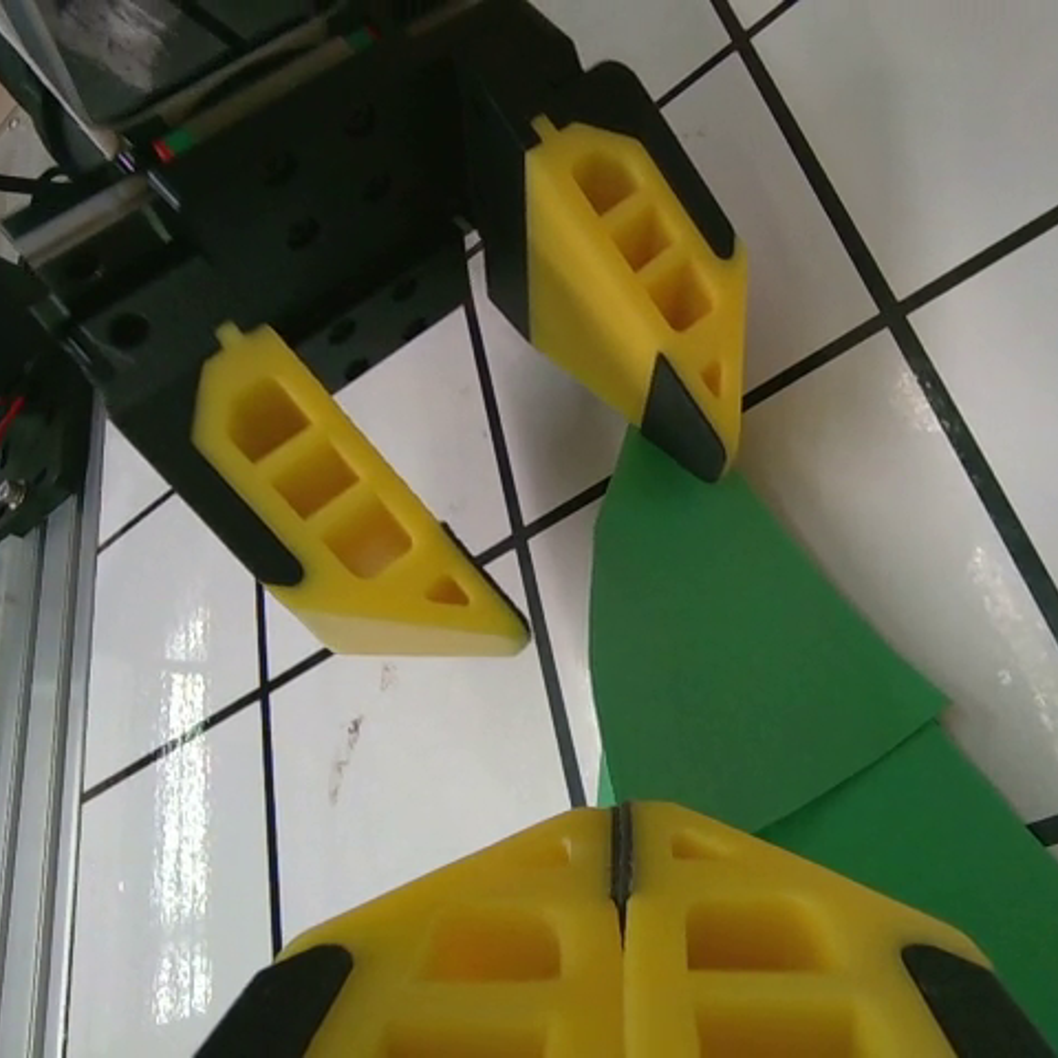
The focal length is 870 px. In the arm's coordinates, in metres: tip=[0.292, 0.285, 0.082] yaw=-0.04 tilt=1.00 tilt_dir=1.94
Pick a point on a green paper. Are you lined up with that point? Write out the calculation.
Green paper: pixel (750, 693)
Where the gripper would land if it went straight down: (846, 879)
Offset right in the image ≈ -0.010 m
Offset up in the image ≈ 0.032 m
Image right, in the arm's axes = (cos(yaw), sin(yaw)) = (cos(-0.04), sin(-0.04)) = (0.999, -0.040)
Image up, in the arm's axes = (-sin(yaw), cos(yaw)) = (0.040, 0.999)
Move = offset right × image right + offset up × image up = -0.010 × (0.999, -0.040) + 0.032 × (0.040, 0.999) = (-0.009, 0.032) m
Target = tip + move = (0.292, 0.285) + (-0.009, 0.032) = (0.283, 0.317) m
Length of the move = √((-0.009)² + 0.032²) = 0.033 m
Lined up (within 0.02 m)? 0.033 ≥ 0.02, so no
